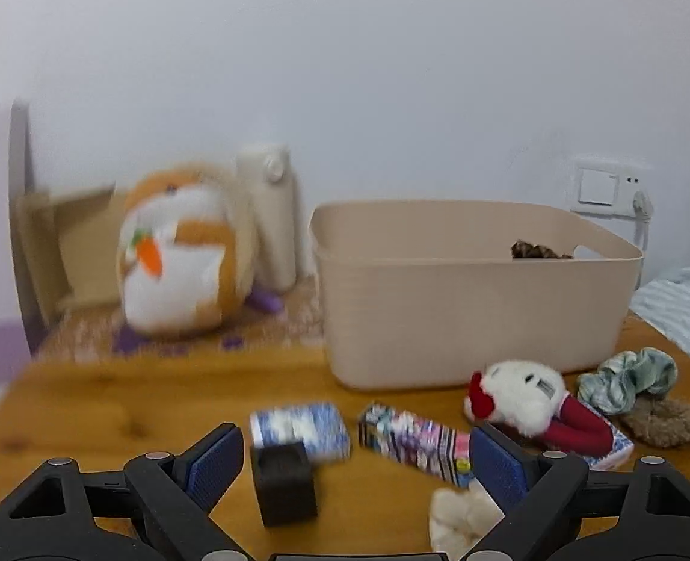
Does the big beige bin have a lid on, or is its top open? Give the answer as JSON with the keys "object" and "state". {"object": "beige bin", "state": "open"}
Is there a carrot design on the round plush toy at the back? Yes, the plush toy has an orange carrot with a green top on its front.
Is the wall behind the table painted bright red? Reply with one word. No
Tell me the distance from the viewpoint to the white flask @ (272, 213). Roughly 0.517 meters
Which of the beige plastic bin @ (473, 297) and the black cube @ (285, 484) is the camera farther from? The beige plastic bin
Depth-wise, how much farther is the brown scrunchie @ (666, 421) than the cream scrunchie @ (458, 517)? Roughly 0.059 meters
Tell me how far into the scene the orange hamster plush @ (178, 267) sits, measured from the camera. Roughly 0.404 meters
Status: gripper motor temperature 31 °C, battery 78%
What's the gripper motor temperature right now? 31 °C
